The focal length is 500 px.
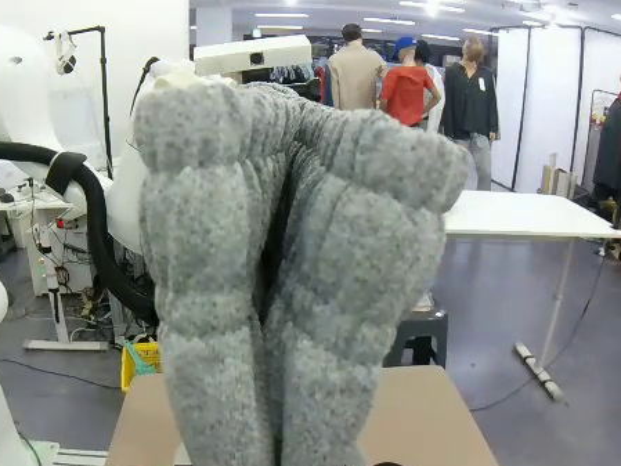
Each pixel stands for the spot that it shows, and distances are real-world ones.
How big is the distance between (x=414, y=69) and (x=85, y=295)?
2.861m

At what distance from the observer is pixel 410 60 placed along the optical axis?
3.711 m

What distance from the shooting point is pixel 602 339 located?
2572 mm

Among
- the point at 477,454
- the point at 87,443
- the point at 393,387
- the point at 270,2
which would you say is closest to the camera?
the point at 477,454

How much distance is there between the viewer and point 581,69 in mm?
4744

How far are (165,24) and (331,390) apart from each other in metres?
3.995

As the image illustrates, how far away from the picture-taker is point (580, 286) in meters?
3.248

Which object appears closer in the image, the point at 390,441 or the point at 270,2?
the point at 390,441

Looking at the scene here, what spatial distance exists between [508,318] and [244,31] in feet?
15.734

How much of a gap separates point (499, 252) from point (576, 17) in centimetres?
340.5

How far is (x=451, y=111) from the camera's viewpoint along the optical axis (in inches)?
167.21

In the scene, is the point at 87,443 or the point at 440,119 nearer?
the point at 87,443

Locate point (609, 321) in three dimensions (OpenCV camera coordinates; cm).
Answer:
(190.5, 51.9, 276.6)

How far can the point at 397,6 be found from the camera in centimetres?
585.8

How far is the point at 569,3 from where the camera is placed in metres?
4.622

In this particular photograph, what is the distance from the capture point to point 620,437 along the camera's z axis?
180.1 centimetres

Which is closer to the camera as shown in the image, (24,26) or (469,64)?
(24,26)

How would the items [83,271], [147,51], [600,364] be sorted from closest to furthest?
[600,364], [83,271], [147,51]

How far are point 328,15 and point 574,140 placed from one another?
328.1cm

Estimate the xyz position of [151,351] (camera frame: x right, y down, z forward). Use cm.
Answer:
(-70.6, 52.7, 211.9)

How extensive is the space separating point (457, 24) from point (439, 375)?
6139mm

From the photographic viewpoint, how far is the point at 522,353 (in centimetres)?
241.9

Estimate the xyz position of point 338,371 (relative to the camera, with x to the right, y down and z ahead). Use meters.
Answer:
(0.005, 0.021, 0.076)
